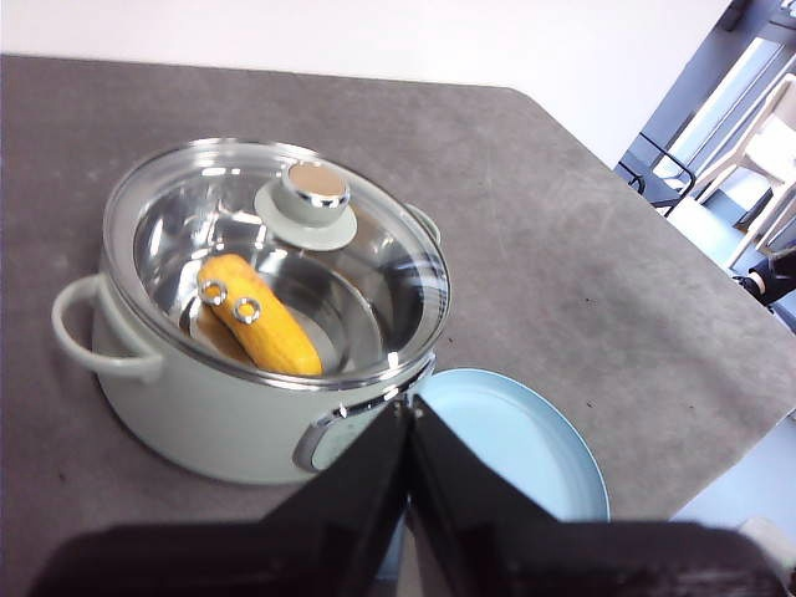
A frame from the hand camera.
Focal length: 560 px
Is the yellow corn or the lid @ (350, 260) nearer my end effector? the yellow corn
Along the gripper's axis, how far is the light-blue plate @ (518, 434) ahead of the jaws? A rough figure will do. 340 mm
If you want to line up with the light-blue plate, is it a left or a right move? right
